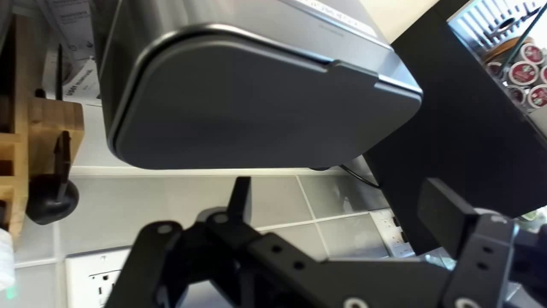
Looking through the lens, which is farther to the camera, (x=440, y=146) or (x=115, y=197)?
(x=440, y=146)

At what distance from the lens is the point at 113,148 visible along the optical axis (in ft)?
0.601

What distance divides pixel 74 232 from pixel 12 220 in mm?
105

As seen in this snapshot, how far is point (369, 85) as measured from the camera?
21.1 centimetres

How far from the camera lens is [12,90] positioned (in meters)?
0.264

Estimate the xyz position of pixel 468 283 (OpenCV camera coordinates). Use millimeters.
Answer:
(46, 31, 76)

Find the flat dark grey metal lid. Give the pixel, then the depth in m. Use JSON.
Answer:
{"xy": [265, 111], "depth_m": 0.193}

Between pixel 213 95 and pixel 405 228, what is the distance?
0.444 metres

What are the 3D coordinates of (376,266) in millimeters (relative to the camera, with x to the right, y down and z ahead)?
(30, 33, 93)

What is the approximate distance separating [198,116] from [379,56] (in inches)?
5.98

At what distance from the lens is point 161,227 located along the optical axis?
0.347 ft

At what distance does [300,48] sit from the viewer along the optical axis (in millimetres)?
172

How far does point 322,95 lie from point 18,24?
0.297 meters

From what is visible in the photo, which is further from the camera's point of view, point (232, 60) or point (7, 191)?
point (7, 191)

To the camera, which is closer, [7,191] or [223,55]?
[223,55]

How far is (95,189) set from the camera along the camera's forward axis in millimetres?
384

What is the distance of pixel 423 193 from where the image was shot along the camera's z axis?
6.18 inches

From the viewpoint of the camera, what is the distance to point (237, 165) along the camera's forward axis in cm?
24.7
